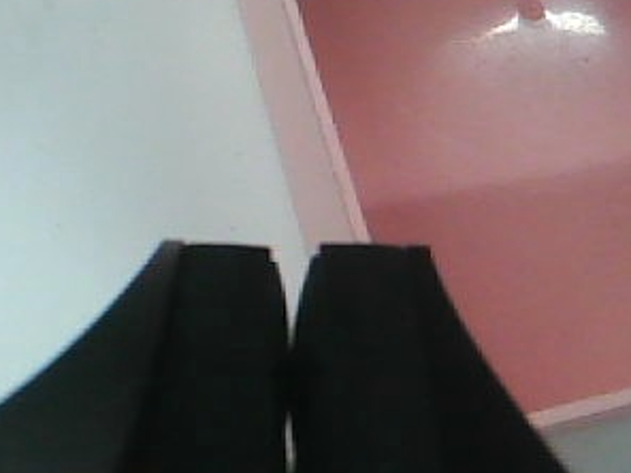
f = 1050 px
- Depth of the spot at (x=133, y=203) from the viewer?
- 35.2 cm
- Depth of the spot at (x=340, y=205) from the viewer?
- 25.3 cm
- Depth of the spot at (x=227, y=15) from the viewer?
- 38.6 cm
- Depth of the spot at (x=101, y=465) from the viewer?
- 7.5 cm
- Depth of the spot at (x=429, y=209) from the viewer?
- 36.8 cm
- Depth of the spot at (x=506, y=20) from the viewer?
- 40.2 cm
